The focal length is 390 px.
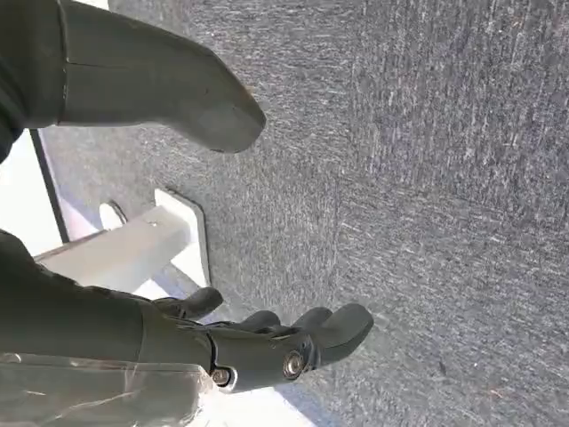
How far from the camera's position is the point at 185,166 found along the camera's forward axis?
111.5cm

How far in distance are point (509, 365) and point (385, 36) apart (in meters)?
0.583

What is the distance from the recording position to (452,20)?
528 millimetres

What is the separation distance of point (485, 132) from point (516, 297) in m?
0.267

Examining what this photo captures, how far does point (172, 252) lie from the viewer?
1172 millimetres

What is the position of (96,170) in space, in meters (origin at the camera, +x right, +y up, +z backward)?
(-0.805, 0.185, -1.596)

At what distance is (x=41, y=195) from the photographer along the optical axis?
83.10 inches

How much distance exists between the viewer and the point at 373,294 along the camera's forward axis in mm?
823

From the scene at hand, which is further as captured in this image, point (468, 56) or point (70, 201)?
point (70, 201)

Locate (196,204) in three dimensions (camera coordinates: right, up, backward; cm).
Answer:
(-26.9, 2.8, -115.3)

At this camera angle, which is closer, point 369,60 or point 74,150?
point 369,60

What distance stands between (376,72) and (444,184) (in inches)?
8.24

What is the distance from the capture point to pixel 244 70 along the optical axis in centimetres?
81.0

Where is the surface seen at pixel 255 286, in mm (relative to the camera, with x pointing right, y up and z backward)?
(-86, -212, -1121)

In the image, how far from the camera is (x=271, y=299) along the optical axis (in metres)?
1.090

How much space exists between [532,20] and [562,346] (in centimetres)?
46.9

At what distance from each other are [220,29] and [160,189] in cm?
60.2

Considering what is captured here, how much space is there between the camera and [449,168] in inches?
24.10

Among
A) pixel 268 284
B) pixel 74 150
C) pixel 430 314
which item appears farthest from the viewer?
pixel 74 150

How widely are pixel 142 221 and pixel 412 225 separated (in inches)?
32.89

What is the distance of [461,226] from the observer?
0.637 m

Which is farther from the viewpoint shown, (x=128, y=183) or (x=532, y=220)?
(x=128, y=183)

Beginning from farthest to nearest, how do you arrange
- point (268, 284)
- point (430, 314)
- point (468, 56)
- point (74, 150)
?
point (74, 150), point (268, 284), point (430, 314), point (468, 56)
